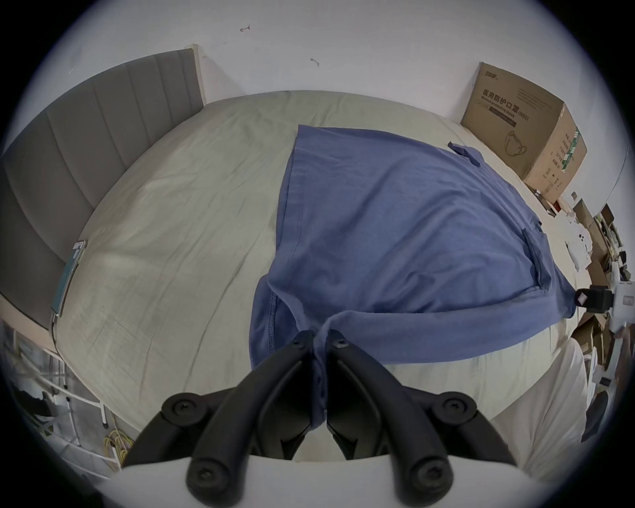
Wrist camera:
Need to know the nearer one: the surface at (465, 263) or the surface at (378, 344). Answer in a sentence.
The nearer one is the surface at (378, 344).
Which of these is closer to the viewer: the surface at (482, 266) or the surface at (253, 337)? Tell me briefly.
Looks like the surface at (253, 337).
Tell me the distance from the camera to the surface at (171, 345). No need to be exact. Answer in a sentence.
Its depth is about 12 cm.
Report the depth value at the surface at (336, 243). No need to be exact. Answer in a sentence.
It's 19 cm away.
